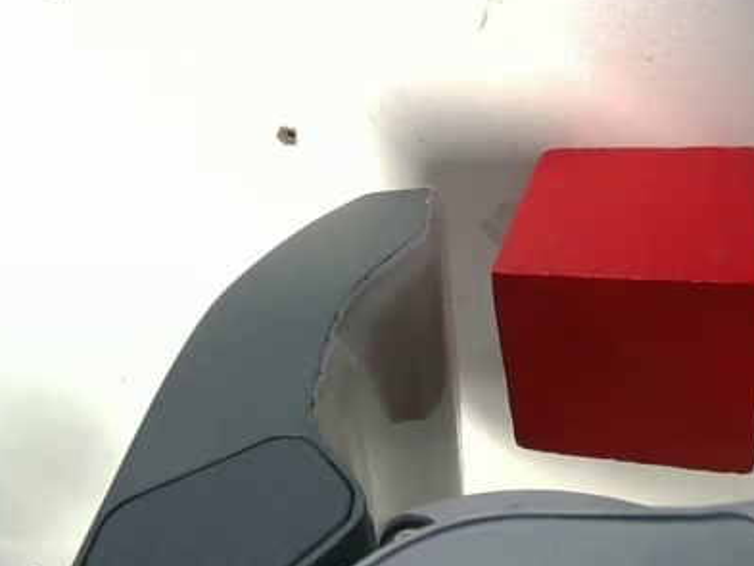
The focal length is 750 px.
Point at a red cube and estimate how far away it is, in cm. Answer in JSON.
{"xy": [636, 263], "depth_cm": 10.5}
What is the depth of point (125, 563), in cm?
6.5
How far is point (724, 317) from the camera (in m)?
0.10
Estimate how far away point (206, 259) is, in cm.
19.0
